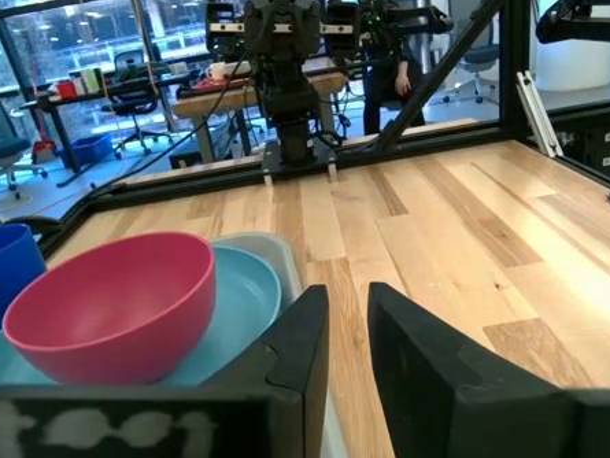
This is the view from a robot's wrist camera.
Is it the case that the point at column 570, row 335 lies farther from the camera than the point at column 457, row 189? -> No.
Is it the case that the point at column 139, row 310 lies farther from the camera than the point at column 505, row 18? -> No.
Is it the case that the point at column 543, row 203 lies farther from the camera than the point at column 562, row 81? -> No.
